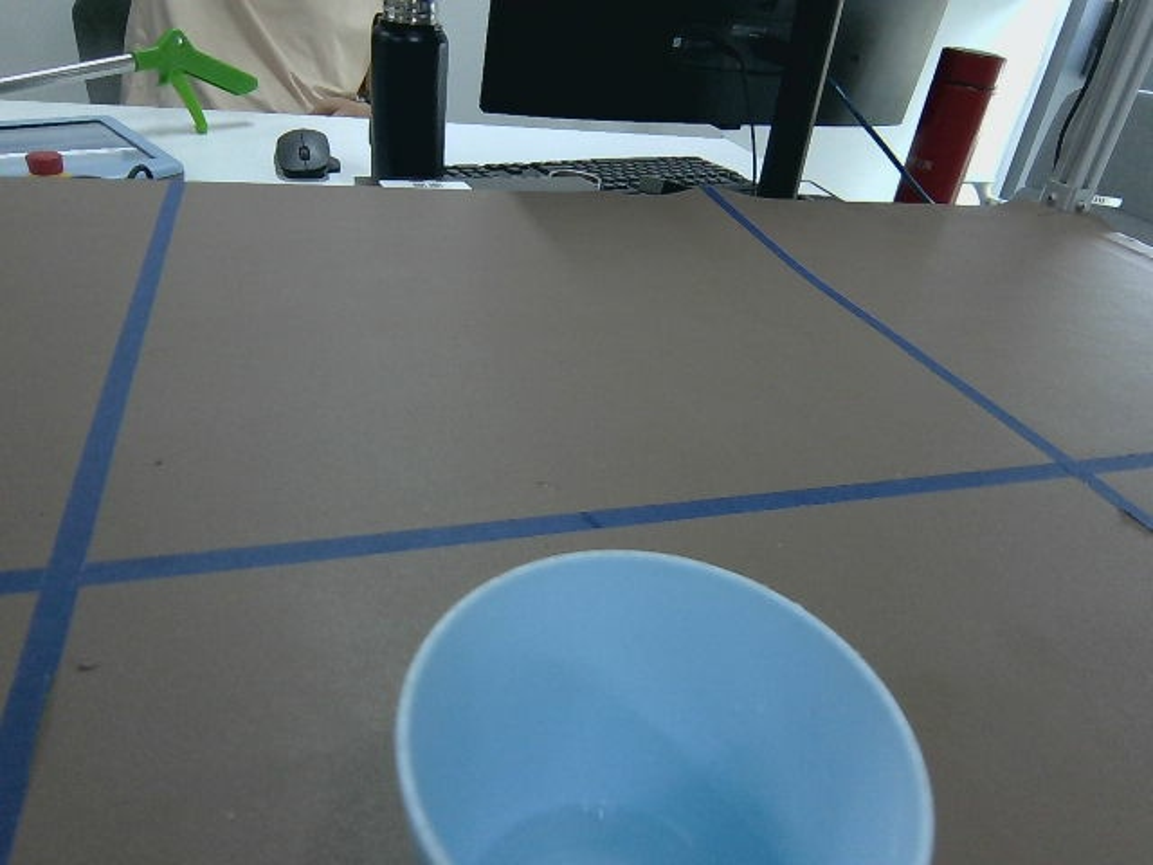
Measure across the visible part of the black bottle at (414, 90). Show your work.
Physical size ≈ 6.7 cm
Edge pixels: (372, 90), (445, 90)
Apparent size = 445 - 372 = 73 px
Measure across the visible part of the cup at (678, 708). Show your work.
Physical size ≈ 7.8 cm
Edge pixels: (399, 708), (898, 708)
Apparent size = 898 - 399 = 499 px
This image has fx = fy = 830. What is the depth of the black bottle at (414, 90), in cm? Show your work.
Depth = focal length · physical size / apparent size = 830 · 6.7 / 73 = 76.2 cm
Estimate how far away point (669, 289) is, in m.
0.510
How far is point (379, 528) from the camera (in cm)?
28.4
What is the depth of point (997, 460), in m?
0.378
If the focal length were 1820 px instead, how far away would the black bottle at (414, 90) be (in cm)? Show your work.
Depth = focal length · physical size / apparent size = 1820 · 6.7 / 73 = 167.0 cm
